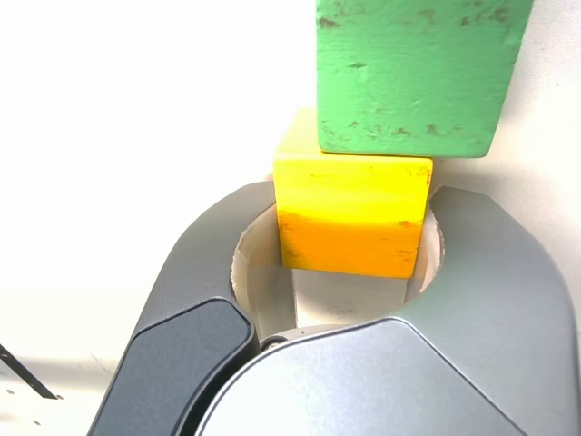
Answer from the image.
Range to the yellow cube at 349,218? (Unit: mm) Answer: 95
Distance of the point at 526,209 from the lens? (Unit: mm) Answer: 127
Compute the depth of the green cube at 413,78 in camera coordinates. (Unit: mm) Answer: 76
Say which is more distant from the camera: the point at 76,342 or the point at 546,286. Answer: point at 76,342
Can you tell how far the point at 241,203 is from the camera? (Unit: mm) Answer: 103
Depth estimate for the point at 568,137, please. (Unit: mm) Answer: 111
